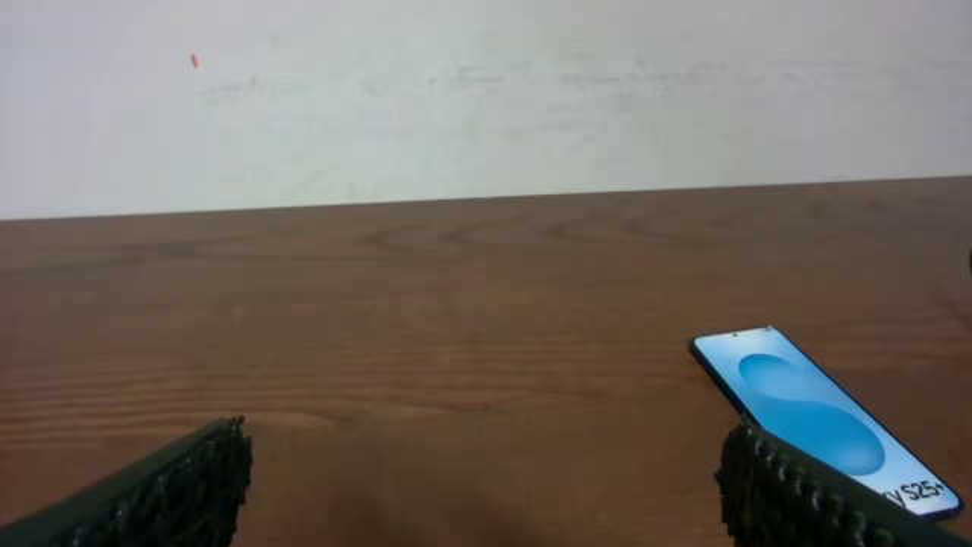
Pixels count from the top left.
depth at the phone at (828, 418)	31 cm
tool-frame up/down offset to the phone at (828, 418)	Down 14 cm
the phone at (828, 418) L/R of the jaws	Right
